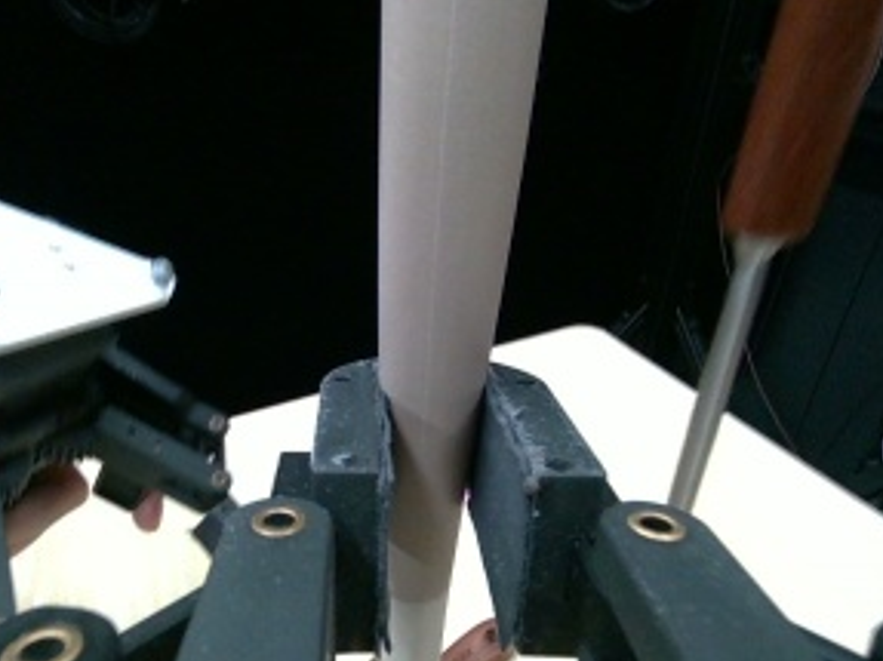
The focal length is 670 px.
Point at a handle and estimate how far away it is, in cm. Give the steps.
Pixel: (810, 118)
Endpoints: (757, 95), (849, 128)
Apparent size = √((849 − 757)² + (128 − 95)²) = 98 px
Actual size ≈ 1.8 cm
Depth = focal length × actual size ÷ apparent size = 670 × 1.8 ÷ 98 = 12.3 cm
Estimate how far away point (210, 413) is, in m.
0.241
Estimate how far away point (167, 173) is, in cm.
102.6
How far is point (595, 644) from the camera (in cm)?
7.2
